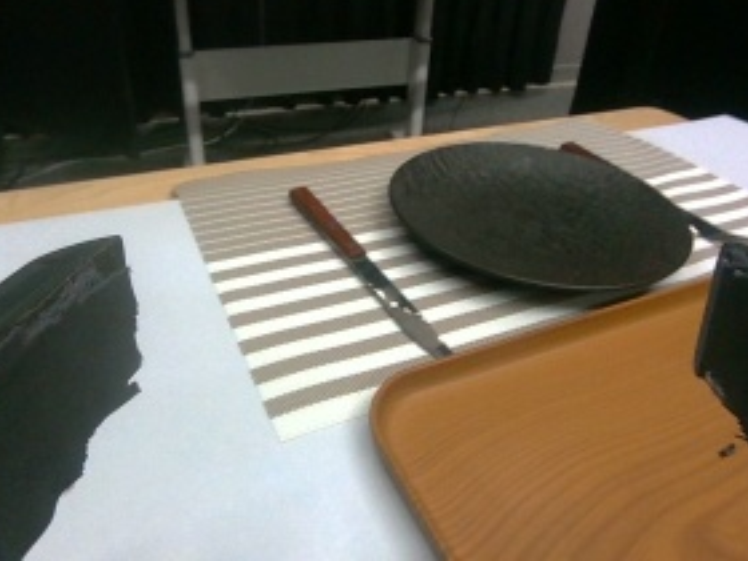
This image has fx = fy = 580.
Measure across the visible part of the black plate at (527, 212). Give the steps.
Actual span ≈ 20.2 cm
Edge pixels: (392, 187), (691, 247)
Apparent span = √((691 - 392)² + (247 - 187)²) = 305 px
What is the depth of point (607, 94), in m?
1.600
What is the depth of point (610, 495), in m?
0.241
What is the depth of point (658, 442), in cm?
26.5
